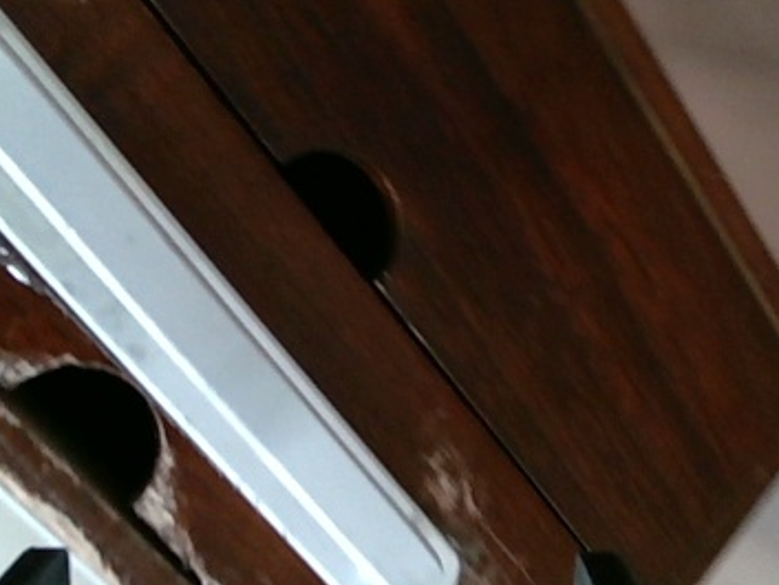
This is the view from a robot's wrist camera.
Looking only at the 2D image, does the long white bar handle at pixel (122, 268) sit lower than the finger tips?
No.
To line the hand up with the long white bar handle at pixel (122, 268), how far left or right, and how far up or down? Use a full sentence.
47 mm to the left and 41 mm up should do it.
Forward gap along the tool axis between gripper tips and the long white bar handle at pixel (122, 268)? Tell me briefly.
The long white bar handle at pixel (122, 268): 41 mm.
